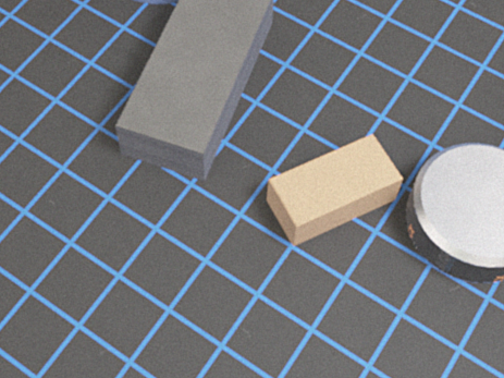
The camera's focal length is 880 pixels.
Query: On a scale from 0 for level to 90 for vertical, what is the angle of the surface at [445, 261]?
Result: around 90°
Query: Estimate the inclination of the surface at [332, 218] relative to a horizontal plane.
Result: around 90°
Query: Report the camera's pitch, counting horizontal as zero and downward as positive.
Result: around 63°
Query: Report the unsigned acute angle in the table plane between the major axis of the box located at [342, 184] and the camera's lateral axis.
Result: around 27°
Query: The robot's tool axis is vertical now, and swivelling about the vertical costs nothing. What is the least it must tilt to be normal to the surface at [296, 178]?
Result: around 0°
